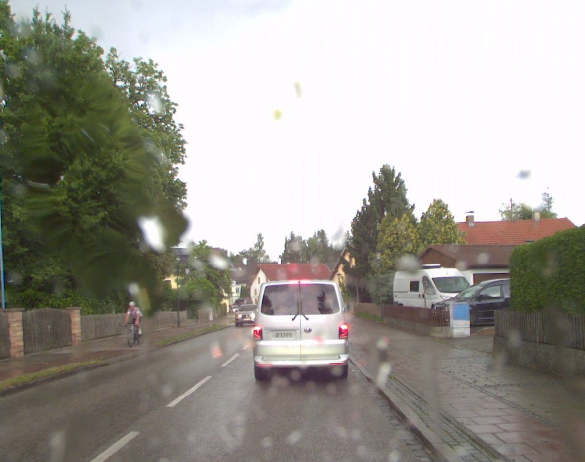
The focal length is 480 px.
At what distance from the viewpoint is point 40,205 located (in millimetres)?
16171

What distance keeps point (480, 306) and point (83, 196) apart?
14947 mm

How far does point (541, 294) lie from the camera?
910 cm

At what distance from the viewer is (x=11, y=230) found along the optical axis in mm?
16871

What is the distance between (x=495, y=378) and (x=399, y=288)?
686 inches

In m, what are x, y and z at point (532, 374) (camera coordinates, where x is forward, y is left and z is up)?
(8.10, -4.16, -2.47)

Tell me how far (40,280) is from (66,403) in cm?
969

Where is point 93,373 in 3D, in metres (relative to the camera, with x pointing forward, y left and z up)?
(10.60, 4.62, -3.26)

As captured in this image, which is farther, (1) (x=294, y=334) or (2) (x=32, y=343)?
(2) (x=32, y=343)

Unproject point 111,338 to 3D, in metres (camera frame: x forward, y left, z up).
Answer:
(20.77, 8.12, -4.76)

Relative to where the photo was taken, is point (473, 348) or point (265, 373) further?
point (473, 348)

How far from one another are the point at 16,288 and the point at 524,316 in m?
16.4

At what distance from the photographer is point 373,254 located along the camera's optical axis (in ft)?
109

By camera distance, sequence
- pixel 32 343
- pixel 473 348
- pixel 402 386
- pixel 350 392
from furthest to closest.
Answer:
pixel 32 343 > pixel 473 348 > pixel 350 392 > pixel 402 386

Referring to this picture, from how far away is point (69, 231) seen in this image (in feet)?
58.7

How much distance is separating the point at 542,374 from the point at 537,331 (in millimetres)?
1112

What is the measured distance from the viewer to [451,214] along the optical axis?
103ft

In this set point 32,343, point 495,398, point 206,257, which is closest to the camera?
point 495,398

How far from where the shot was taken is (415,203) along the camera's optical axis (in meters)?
35.3

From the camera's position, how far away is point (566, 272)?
820 centimetres

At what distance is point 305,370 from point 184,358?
602cm

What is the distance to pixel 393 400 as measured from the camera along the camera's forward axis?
666 centimetres
